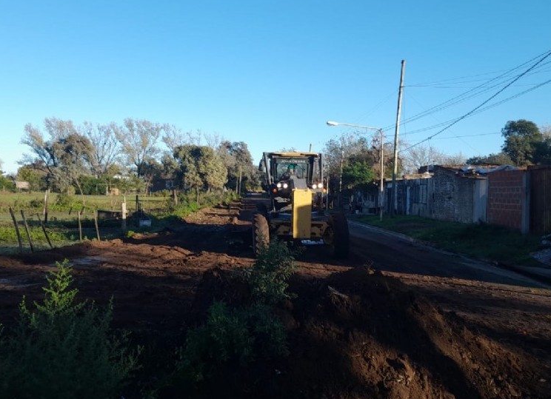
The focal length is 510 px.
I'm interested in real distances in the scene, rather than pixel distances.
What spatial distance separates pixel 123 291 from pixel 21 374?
6858mm

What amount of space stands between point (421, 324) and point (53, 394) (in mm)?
4026

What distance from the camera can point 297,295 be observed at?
248 inches

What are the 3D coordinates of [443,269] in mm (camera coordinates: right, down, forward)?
(4669, 1938, 14215)

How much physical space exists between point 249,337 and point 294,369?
0.52 m

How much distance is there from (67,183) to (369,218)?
125ft

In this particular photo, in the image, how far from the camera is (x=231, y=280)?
6.68 m

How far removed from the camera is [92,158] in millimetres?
73805

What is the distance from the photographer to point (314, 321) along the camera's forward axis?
5.43 meters

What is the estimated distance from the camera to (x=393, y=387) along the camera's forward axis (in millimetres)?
4671

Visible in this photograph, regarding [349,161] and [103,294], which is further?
[349,161]

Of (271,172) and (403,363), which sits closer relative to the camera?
(403,363)

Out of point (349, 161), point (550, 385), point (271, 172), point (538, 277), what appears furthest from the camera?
point (349, 161)

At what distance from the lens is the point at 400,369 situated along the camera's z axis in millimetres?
4969

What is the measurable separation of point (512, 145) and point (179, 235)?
3935cm

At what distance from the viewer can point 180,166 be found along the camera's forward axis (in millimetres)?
56084

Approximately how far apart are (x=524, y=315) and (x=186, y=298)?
5.78m

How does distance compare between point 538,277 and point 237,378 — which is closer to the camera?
point 237,378

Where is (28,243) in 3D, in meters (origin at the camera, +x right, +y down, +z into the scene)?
(-8.95, 1.61, 18.35)

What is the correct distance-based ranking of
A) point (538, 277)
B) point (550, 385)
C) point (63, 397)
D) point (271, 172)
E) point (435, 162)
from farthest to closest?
1. point (435, 162)
2. point (271, 172)
3. point (538, 277)
4. point (550, 385)
5. point (63, 397)

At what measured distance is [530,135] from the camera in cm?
5127

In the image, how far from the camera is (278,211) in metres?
16.0

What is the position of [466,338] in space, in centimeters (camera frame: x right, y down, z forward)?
(219, 160, 587)
